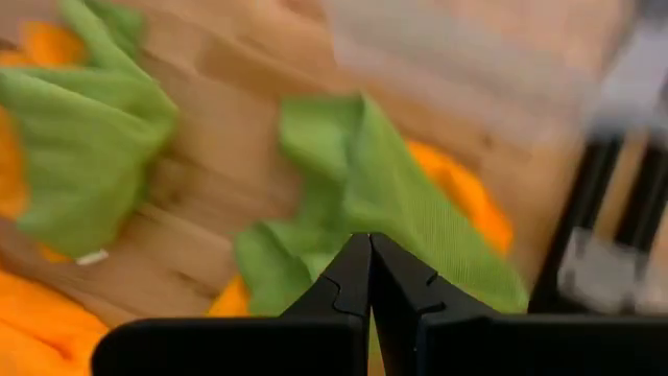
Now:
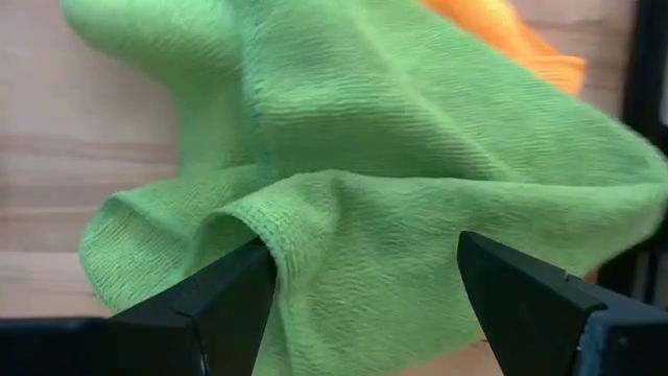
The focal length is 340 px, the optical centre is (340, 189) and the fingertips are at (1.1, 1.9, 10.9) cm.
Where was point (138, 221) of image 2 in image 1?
[268, 238]
